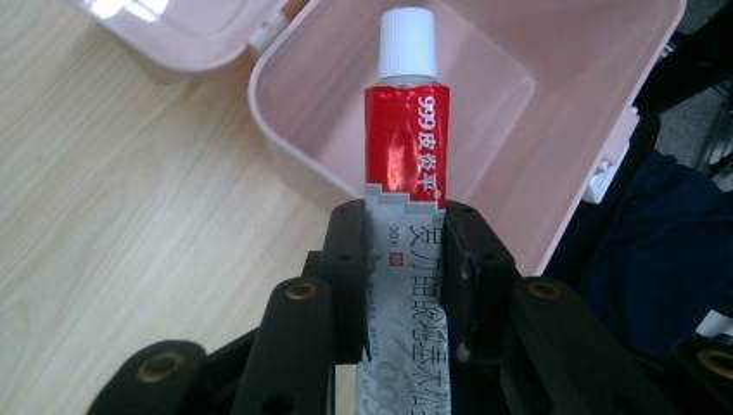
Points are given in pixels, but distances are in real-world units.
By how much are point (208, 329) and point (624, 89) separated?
300 millimetres

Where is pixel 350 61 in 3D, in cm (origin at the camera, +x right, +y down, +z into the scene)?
(-1.1, -11.4, 29.2)

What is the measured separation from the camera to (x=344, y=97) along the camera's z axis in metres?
0.289

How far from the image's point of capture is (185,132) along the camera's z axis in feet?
0.867

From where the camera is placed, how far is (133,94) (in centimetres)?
25.9

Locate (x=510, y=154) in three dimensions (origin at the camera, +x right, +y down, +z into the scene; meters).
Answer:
(0.118, -0.042, 0.302)

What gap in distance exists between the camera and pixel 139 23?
162 mm

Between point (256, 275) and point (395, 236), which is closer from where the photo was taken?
point (395, 236)

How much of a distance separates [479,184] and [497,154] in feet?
0.101

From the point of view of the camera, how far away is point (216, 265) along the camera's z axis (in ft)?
0.862

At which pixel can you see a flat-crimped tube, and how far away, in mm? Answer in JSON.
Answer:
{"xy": [403, 156], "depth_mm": 95}

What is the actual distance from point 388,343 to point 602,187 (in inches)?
6.78

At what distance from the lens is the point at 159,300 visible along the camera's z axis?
25.3cm

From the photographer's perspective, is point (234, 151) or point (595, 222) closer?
point (234, 151)

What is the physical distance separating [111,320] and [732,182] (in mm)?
1755

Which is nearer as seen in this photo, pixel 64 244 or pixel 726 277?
pixel 64 244

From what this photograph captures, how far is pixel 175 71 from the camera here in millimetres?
160

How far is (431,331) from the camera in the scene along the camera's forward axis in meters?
0.094
